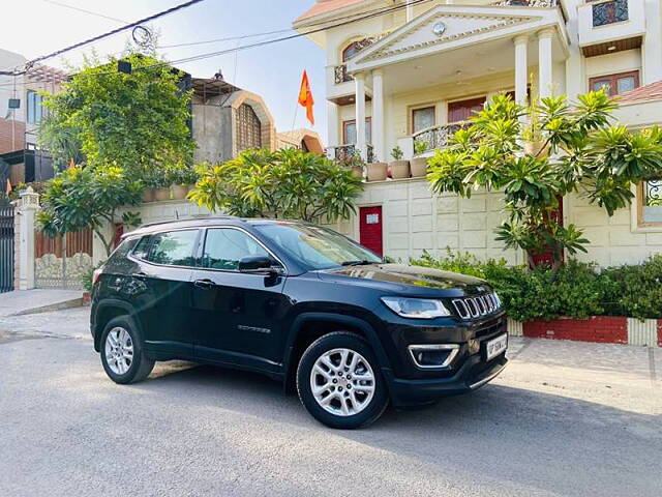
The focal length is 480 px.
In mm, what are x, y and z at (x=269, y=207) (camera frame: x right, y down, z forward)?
(-1346, -894, 10398)

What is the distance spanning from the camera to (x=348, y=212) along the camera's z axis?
10.2 metres

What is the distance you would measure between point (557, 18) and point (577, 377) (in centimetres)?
985

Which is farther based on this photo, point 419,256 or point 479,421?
point 419,256

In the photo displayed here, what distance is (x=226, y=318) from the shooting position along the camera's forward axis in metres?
4.47

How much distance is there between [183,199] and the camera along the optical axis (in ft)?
43.9

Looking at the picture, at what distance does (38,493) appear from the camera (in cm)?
293

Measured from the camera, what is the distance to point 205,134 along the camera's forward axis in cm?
2367

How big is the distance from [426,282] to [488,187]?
576cm

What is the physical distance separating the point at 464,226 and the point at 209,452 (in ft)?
24.2

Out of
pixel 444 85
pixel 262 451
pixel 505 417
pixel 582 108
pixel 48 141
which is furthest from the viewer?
pixel 48 141

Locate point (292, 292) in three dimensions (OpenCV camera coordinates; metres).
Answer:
(-0.34, 0.38, 4.11)

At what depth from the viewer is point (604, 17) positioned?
43.7 ft

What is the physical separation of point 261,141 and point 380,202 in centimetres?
1787

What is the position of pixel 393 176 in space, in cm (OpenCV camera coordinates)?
(137, -158, 1045)

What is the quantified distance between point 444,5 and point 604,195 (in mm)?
8038

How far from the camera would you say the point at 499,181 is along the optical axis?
744 cm

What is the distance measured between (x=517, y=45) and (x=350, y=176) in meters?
6.01

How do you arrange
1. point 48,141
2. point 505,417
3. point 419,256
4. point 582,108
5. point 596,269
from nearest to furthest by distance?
point 505,417 < point 582,108 < point 596,269 < point 419,256 < point 48,141

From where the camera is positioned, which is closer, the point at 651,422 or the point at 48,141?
the point at 651,422

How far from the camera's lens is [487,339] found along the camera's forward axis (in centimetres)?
397

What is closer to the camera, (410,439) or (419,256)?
(410,439)

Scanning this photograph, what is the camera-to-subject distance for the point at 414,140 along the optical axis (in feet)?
47.5
